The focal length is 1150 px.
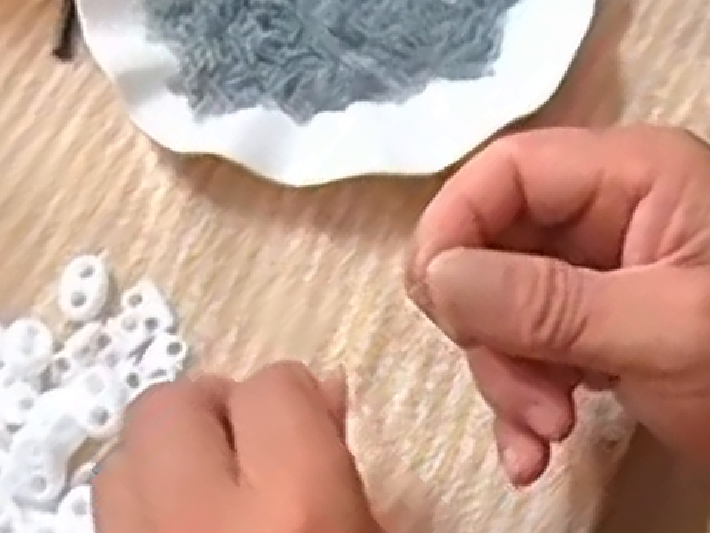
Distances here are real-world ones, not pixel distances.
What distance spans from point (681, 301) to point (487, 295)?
0.045 meters

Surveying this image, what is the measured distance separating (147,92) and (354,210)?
8.1cm

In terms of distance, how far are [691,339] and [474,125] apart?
0.154 metres

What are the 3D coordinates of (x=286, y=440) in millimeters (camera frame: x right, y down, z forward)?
(-16, 41, 270)

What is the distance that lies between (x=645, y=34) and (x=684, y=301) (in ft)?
0.642

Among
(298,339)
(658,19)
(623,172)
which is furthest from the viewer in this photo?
(658,19)

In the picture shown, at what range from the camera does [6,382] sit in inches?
14.44

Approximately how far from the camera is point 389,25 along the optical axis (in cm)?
41.9

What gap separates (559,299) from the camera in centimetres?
26.9

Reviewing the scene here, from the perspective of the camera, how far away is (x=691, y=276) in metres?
0.262

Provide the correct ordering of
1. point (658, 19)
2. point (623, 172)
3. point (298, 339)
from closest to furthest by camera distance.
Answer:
point (623, 172), point (298, 339), point (658, 19)

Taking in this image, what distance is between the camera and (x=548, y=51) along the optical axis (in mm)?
402

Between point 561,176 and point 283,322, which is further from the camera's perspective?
point 283,322

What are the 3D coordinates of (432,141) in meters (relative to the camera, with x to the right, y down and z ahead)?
(0.027, -0.043, 0.391)

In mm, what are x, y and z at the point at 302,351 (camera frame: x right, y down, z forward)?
(-17, 28, 380)

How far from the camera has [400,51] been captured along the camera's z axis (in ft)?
1.360

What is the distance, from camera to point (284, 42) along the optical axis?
0.413 metres

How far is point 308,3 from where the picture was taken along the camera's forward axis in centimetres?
42.0

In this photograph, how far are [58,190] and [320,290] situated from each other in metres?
0.100

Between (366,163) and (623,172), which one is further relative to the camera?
(366,163)

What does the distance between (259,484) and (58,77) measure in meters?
0.221

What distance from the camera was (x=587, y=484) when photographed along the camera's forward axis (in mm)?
359

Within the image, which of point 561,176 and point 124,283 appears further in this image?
point 124,283
